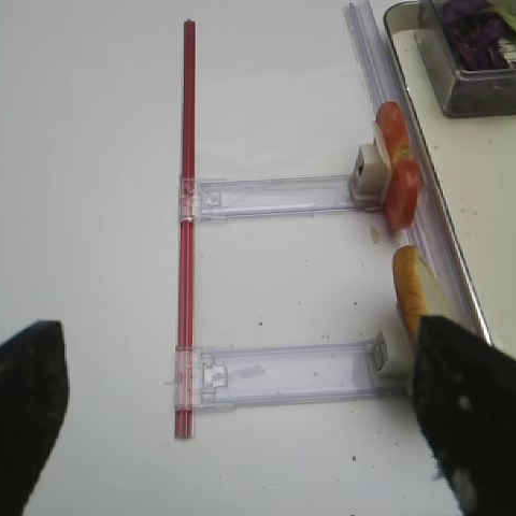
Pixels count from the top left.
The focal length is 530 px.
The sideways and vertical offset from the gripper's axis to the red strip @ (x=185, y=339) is 0.034 m to the left and 0.122 m down.
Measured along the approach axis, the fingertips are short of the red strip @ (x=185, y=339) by 0.196 m.
